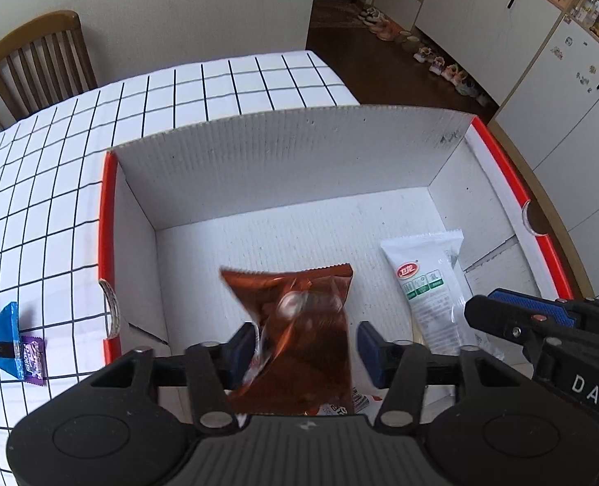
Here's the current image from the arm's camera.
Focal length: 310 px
* **range the white box seen at (269, 167) to the point at (249, 321):** 112 millimeters
* **range the point at (297, 186) to the point at (92, 218):** 195 millimeters
* **range the point at (362, 27) to the point at (486, 390):** 2574 millimeters
* **range the point at (243, 73) to the point at (365, 136):** 231 millimeters
* **distant one of the point at (297, 186), the point at (362, 27):** The point at (362, 27)
* **camera-to-white box seen at (269, 167) distance:** 214 millimeters
* **camera-to-point at (249, 321) distance:** 219 millimeters
* **foreground pick, the point at (365, 136) vs the point at (243, 73):** The point at (365, 136)
